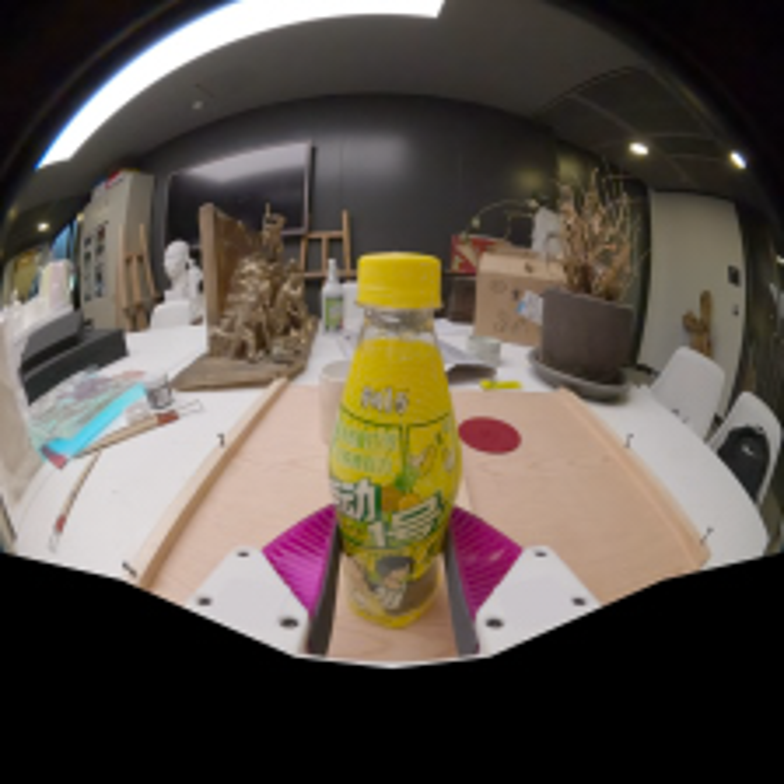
Query: Looking at the yellow bottle, how wide is it, in cm? Digits only.
Result: 4.7
